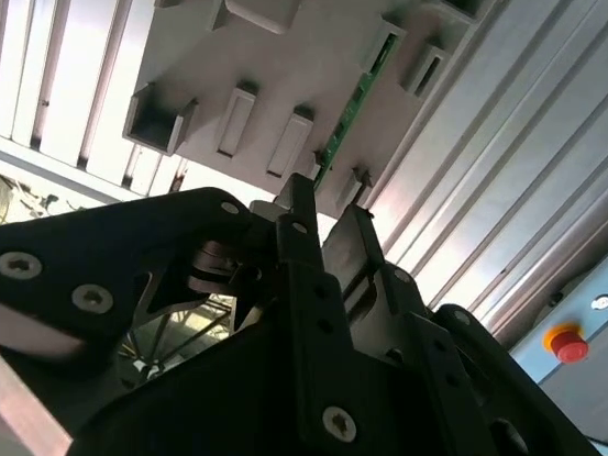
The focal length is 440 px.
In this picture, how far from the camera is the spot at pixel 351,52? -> 31.9 cm.
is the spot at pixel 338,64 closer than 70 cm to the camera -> Yes.
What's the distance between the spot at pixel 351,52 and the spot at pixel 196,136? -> 13.6 cm.
